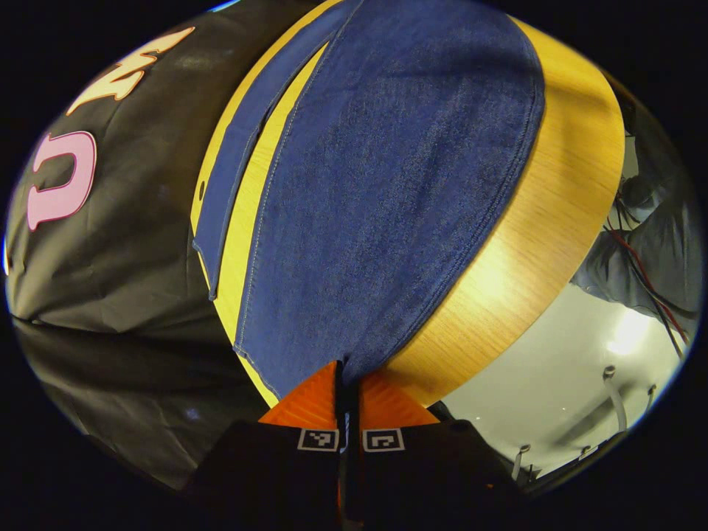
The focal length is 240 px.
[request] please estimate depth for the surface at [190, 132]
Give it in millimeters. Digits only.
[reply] 375
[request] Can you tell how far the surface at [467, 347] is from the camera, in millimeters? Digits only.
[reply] 85
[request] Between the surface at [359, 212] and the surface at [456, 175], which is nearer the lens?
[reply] surface at [456, 175]
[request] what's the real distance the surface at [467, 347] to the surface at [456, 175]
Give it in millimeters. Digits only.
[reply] 81
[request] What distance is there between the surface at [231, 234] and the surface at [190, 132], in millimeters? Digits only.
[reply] 412
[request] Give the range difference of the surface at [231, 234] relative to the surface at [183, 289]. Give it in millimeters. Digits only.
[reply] -318
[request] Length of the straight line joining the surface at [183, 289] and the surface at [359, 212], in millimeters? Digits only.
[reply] 713
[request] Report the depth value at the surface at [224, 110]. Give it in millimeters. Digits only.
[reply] 406
